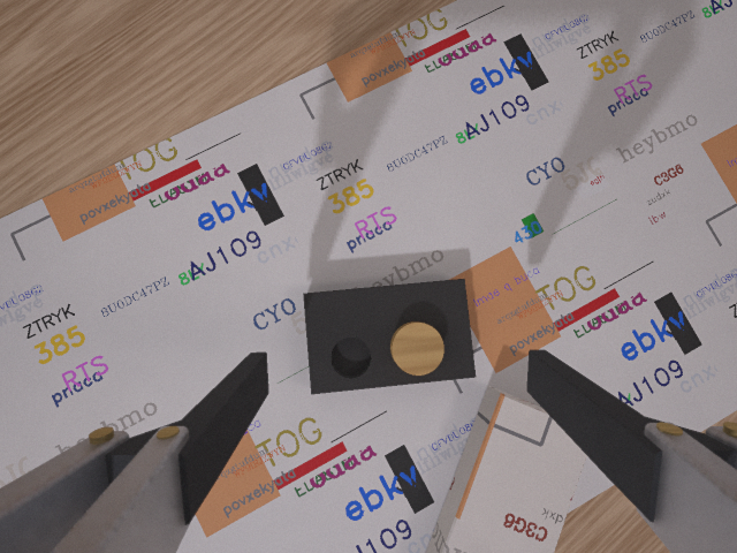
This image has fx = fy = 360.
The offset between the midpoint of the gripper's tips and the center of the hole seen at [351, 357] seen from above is 0.019m.
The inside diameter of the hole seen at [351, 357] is 0.019m.
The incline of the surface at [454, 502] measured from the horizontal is 89°.
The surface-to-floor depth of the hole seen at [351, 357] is 0.006m.
